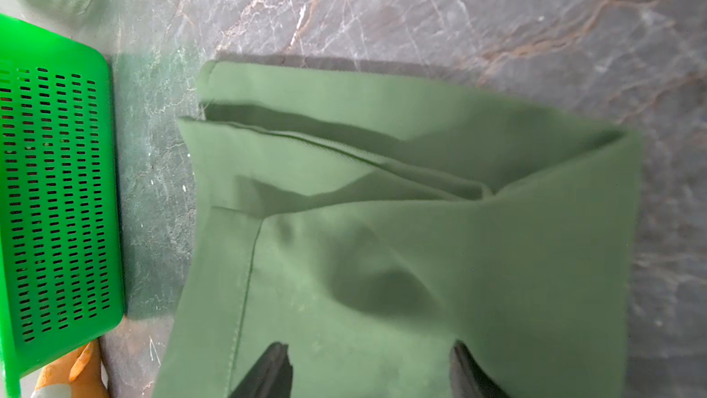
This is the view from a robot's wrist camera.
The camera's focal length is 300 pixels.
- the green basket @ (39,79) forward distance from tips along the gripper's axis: 22 centimetres
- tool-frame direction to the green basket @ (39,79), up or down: up
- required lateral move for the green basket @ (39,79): left
